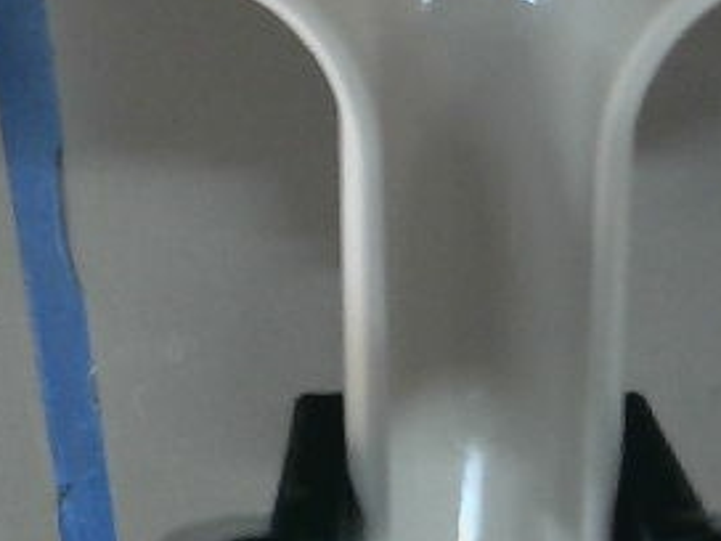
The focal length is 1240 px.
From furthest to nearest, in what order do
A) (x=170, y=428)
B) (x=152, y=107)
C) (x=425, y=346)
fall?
(x=170, y=428) → (x=152, y=107) → (x=425, y=346)

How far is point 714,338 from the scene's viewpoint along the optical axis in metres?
0.21

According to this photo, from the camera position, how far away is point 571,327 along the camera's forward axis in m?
0.15

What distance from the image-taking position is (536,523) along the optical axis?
151mm

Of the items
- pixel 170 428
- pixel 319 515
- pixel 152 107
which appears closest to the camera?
pixel 319 515

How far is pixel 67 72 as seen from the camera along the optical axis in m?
0.20

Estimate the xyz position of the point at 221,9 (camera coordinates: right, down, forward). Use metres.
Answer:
(-0.022, -0.041, 0.191)

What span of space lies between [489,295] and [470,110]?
23mm

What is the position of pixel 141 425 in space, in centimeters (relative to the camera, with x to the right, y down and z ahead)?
(-3.9, 2.8, 22.6)

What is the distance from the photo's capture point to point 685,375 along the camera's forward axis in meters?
0.22

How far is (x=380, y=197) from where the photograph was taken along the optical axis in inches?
5.57

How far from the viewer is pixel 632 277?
0.689 ft

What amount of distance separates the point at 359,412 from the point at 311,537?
2.2 centimetres

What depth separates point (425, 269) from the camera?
150 mm

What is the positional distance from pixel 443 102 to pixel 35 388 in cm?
10.9

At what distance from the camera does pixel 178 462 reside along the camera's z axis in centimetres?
22.9

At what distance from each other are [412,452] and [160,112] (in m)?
0.08

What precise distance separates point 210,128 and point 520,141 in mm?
68

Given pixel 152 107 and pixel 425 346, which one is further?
pixel 152 107

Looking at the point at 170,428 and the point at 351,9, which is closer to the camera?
the point at 351,9

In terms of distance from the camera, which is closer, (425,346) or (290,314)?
(425,346)

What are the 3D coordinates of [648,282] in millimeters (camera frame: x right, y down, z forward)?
(49, 2, 210)
